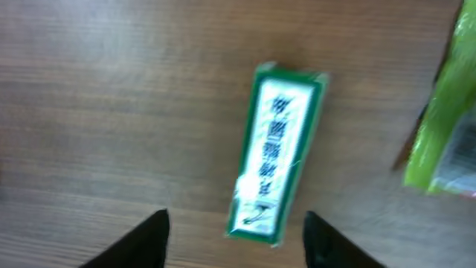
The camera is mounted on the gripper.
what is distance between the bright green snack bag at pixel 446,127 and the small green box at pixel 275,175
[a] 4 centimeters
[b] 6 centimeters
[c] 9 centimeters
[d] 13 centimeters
[c]
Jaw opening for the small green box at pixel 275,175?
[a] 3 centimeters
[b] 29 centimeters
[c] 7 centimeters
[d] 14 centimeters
[a]
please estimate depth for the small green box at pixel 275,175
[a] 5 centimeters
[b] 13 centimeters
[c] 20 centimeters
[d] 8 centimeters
[b]
